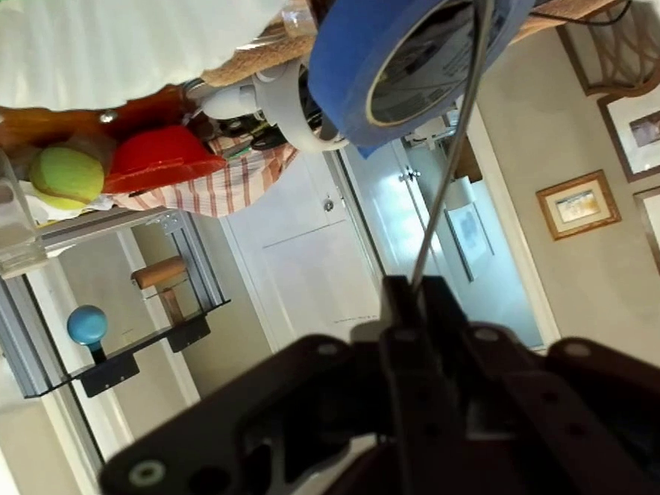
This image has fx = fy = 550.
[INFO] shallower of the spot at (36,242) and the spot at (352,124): spot at (352,124)
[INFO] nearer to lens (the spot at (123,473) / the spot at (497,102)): spot at (123,473)
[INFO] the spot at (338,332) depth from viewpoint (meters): 3.47
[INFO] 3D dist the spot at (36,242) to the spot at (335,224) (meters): 2.84
